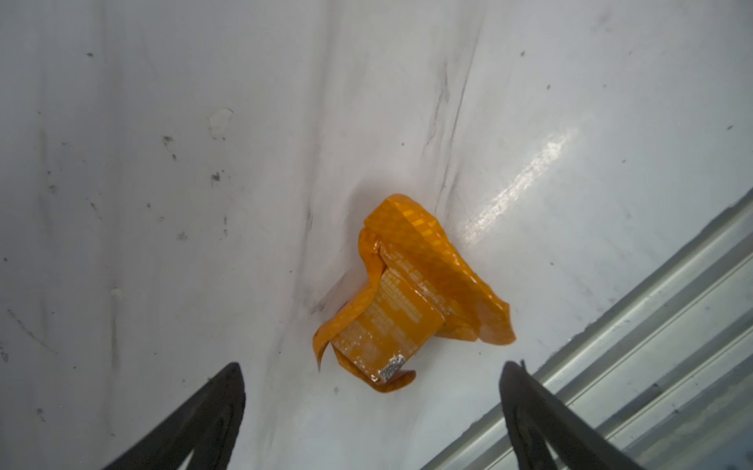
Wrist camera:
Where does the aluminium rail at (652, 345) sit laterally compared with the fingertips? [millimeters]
About 132 millimeters to the right, I think.
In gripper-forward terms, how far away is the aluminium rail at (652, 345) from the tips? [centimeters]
2.6 centimeters or so.
